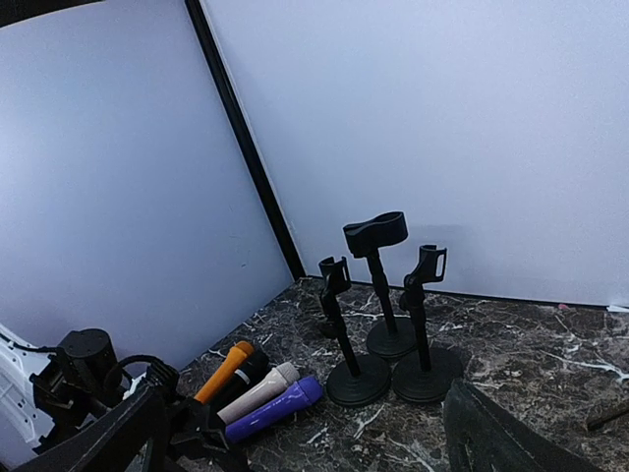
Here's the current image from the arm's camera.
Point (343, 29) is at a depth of 56.0 centimeters.
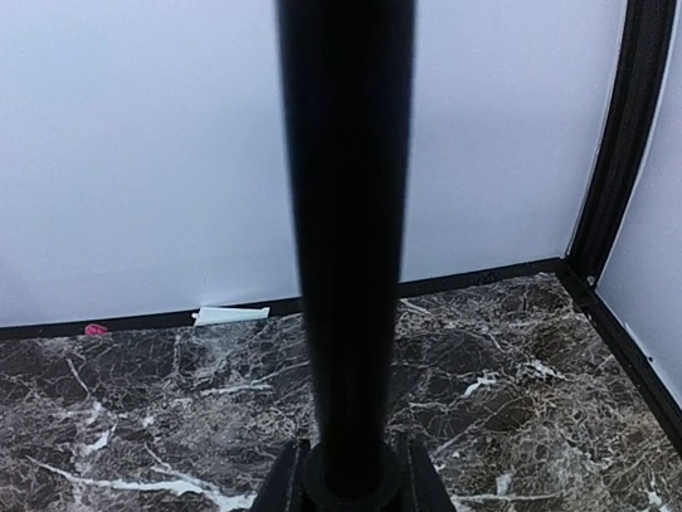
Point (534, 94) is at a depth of 28.5 centimeters.
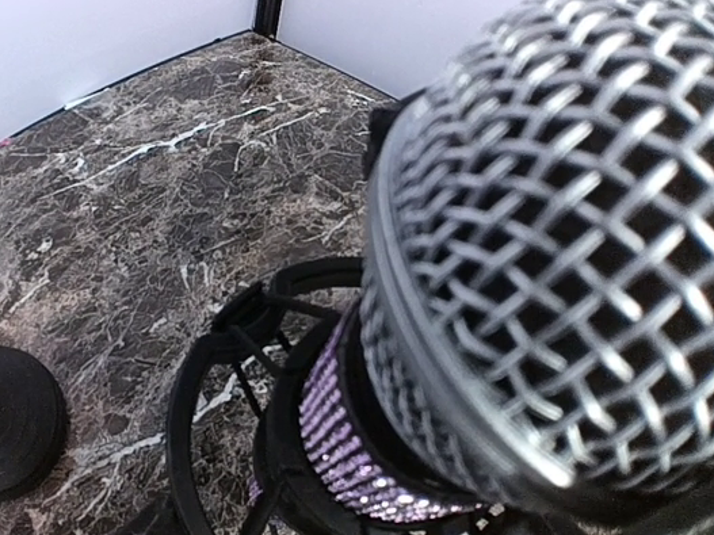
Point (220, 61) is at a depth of 56.7 centimeters.
